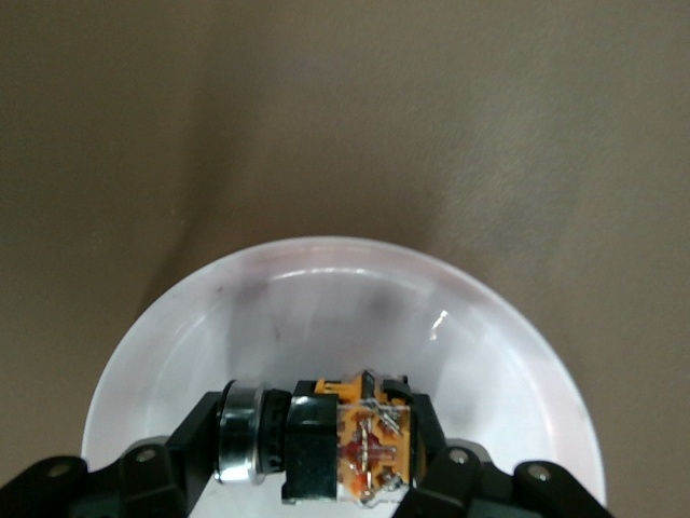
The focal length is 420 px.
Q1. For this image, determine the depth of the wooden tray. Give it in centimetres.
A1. not in this picture

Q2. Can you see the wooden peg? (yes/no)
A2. no

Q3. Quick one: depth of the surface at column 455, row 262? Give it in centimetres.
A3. 15.6 centimeters

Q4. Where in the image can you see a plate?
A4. column 325, row 292

